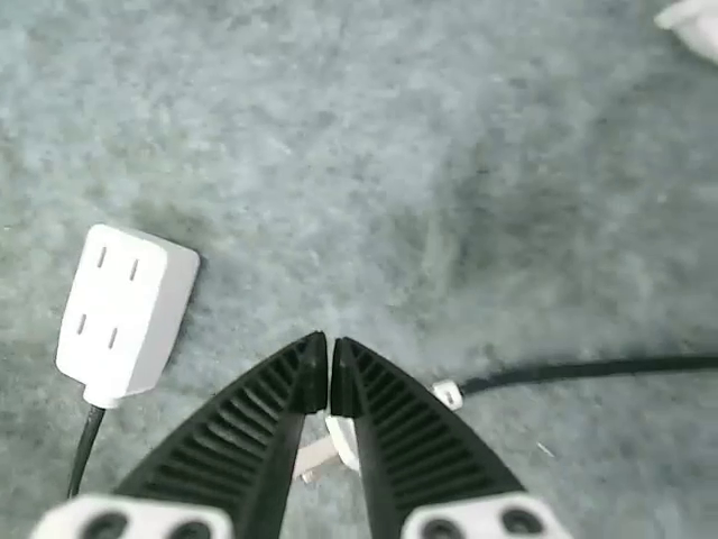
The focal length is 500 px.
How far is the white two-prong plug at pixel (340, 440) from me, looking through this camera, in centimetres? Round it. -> 16 cm.
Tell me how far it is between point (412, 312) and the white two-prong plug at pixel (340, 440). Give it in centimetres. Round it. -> About 5 cm, straight-line.
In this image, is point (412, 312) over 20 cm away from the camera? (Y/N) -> N
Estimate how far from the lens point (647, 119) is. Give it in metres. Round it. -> Roughly 0.14 m from the viewpoint.
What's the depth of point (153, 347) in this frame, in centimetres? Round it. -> Looks like 16 cm.
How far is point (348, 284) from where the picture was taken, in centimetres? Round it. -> Close to 16 cm.
